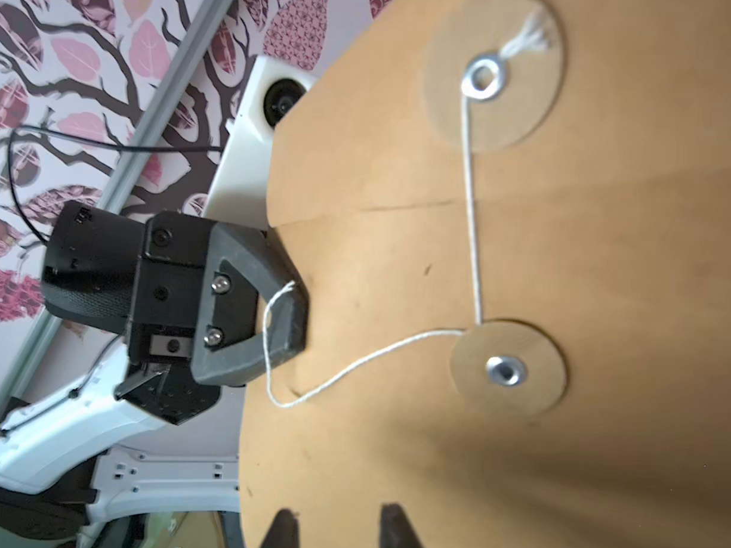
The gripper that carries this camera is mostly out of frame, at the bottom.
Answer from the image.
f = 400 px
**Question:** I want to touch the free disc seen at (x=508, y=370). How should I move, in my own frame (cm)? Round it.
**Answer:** 3 centimeters right, 4 centimeters up and 0 centimeters forward to reach the free disc seen at (x=508, y=370).

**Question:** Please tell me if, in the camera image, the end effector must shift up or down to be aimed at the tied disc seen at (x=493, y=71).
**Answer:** Up, in the image.

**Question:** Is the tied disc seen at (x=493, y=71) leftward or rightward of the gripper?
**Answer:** The tied disc seen at (x=493, y=71)? right.

